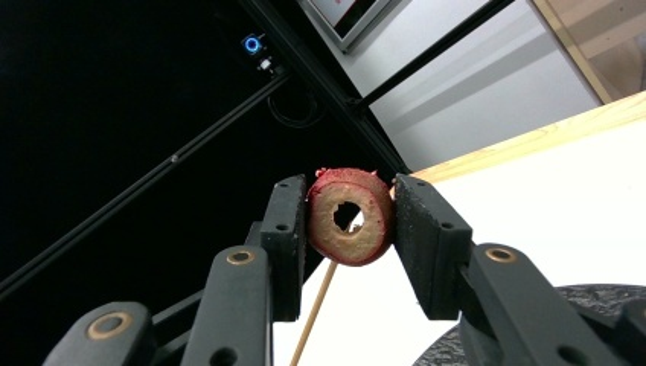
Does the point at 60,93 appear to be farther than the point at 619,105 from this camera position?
Yes

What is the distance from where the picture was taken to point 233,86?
1439mm

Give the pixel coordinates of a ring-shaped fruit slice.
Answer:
[351, 214]

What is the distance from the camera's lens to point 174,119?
1.28m

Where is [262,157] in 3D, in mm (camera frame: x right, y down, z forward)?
(-256, -113, 1444)

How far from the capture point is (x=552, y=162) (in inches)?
12.51

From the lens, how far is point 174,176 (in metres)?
1.23

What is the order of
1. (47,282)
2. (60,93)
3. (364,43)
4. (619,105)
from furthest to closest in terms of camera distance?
(364,43) → (60,93) → (47,282) → (619,105)

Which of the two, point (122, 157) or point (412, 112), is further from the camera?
point (412, 112)

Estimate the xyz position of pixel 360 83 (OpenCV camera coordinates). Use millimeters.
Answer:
(205, -532, 1749)

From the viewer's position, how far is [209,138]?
130.7cm

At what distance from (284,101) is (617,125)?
4.462 ft

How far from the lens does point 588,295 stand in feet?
0.56

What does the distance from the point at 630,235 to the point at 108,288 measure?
1273 millimetres

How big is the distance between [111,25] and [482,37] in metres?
1.43

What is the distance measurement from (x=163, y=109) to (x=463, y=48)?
1240mm

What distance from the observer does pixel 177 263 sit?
1188 millimetres

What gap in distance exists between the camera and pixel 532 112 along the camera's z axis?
135.0 cm
